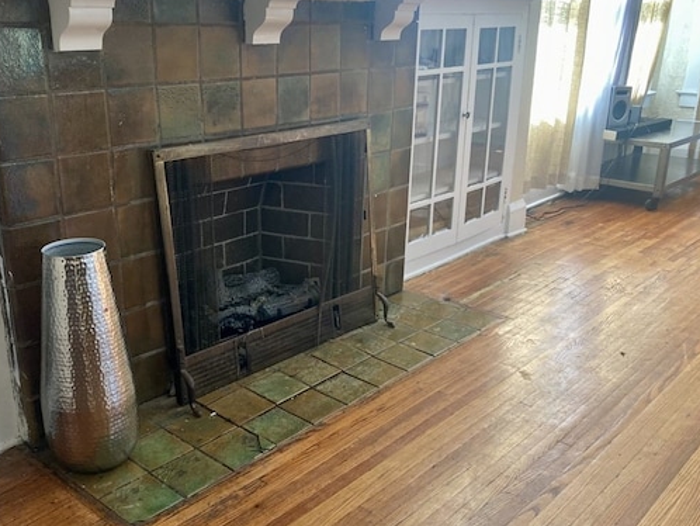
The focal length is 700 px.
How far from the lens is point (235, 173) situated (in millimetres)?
2433

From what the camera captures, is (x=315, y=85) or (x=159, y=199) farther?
(x=315, y=85)

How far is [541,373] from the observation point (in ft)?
8.71

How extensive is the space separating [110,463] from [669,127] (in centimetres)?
503

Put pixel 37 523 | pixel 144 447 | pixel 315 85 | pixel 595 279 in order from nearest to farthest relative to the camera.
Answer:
pixel 37 523 → pixel 144 447 → pixel 315 85 → pixel 595 279

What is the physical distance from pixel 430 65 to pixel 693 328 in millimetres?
1653

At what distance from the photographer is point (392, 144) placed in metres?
3.04

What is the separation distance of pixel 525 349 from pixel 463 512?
1.09 metres

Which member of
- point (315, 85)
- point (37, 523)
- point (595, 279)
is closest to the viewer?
point (37, 523)

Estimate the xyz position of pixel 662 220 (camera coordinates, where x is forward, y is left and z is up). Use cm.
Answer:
(479, -208, 28)

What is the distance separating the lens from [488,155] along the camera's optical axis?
396 centimetres

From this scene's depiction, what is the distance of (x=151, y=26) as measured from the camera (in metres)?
2.04

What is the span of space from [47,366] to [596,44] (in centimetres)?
424

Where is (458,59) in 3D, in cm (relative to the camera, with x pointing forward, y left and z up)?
(353, -54, 100)

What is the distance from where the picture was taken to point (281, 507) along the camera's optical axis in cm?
188

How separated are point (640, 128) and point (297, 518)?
4387mm

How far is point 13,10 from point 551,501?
1.92 m

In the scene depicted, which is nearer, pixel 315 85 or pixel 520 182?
pixel 315 85

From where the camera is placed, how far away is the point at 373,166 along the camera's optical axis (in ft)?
9.72

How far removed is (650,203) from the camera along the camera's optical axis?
16.4 feet

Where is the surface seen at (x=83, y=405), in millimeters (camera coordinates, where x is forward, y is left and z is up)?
(1876, 725, -388)

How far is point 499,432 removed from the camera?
2.26 metres

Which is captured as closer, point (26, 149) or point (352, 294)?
point (26, 149)
